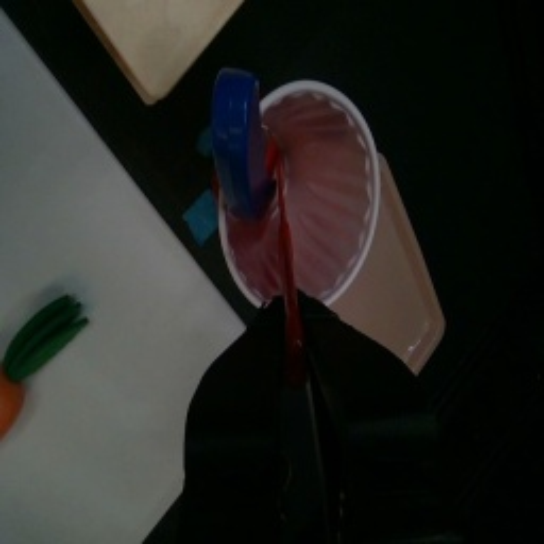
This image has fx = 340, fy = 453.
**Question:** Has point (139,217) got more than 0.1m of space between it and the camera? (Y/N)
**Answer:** Y

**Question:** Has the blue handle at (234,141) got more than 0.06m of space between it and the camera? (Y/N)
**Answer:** Y

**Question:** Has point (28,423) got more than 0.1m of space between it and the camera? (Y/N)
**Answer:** Y

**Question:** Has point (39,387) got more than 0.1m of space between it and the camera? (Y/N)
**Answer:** Y

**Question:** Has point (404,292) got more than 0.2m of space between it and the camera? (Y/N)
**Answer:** Y

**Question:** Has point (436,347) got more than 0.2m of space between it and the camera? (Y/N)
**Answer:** Y

